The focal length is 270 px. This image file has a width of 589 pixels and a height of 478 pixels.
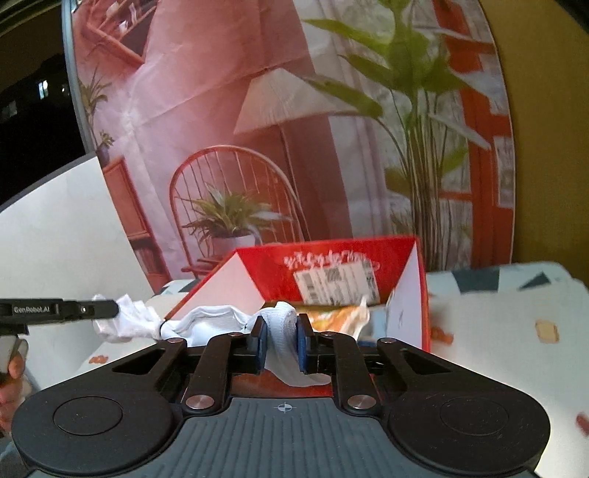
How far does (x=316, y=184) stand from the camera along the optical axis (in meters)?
0.615

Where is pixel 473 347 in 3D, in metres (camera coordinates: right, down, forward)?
(0.263, 0.123, 0.307)

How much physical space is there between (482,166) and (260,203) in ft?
1.752

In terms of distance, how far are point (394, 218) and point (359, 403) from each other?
59.5 centimetres

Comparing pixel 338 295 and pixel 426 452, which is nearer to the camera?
pixel 426 452

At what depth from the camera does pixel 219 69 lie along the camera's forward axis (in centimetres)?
53.8

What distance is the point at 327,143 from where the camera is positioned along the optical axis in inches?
21.77

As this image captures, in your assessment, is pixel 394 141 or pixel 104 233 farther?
pixel 104 233

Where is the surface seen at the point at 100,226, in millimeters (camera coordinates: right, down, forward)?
(-859, -151, 1081)

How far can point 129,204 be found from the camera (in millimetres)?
898

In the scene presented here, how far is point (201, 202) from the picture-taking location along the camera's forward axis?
29.84 inches

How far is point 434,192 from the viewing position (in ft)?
1.706

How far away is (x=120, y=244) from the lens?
3.783 ft

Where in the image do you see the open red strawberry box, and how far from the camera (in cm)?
(265, 261), 47.5 cm

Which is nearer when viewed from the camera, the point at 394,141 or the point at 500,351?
the point at 500,351

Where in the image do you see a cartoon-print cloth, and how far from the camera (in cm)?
(496, 331), 31.2 cm

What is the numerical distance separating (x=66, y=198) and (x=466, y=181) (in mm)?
1464

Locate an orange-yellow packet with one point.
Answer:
(331, 316)

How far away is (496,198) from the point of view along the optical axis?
46.2cm

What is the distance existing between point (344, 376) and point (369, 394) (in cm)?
1.0
